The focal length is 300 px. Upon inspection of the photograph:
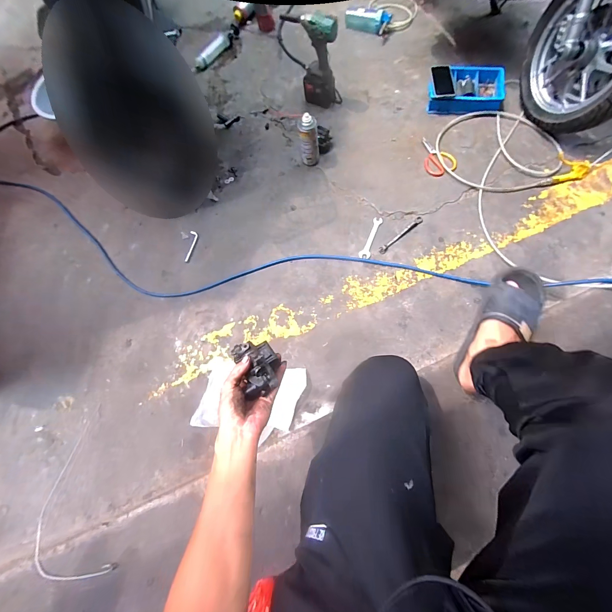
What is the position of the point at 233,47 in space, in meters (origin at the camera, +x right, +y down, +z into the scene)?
(-0.309, -1.117, 1.298)

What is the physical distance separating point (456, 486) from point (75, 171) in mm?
1624

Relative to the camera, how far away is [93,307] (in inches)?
40.27

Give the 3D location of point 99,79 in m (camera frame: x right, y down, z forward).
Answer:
(-0.512, -0.562, 0.759)

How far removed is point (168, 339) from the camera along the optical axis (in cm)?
95.9

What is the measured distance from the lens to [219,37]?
1.251 metres

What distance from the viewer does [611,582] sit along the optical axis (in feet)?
0.619

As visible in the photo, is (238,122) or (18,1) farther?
(18,1)

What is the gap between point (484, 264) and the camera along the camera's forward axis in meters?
0.913

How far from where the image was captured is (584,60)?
2.762 feet

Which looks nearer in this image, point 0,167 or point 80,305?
point 80,305

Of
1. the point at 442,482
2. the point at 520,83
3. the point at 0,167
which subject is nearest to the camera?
the point at 442,482

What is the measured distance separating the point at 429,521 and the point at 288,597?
21.4 centimetres

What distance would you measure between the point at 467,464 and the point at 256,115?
1342mm

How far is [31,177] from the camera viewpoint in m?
1.153

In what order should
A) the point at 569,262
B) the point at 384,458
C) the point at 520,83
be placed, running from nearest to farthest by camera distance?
the point at 384,458, the point at 569,262, the point at 520,83

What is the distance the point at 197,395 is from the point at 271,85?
3.972ft

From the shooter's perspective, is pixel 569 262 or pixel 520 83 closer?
pixel 569 262

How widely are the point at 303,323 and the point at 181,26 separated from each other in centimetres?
143.0

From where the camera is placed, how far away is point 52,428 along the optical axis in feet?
3.017

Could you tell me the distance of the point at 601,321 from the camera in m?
0.694

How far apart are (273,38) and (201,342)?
1.319 metres

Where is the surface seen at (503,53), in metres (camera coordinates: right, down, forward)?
(0.800, -1.019, 1.171)
